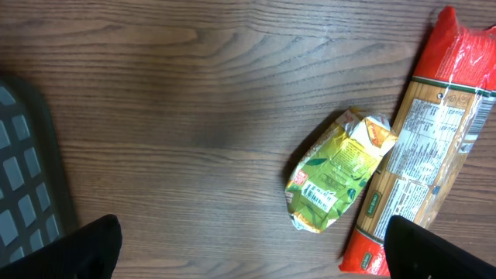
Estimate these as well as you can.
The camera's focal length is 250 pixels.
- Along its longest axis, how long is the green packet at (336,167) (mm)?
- 139 millimeters
